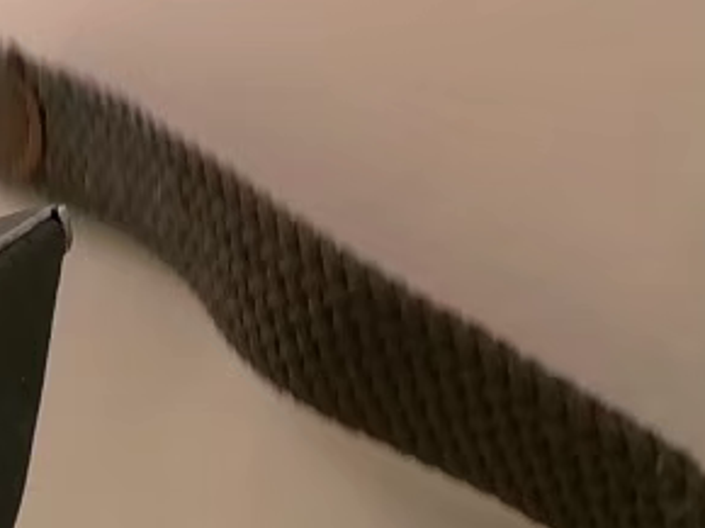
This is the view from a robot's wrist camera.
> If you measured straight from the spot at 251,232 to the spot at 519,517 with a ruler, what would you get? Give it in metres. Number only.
0.058
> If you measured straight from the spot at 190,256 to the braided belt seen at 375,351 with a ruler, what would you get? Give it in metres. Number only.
0.046
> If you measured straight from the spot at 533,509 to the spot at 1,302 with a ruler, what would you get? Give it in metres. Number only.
0.083
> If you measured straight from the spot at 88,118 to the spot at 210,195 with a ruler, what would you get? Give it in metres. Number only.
0.037
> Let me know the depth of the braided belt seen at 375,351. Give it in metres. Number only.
0.137
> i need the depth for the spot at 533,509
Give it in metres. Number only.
0.136
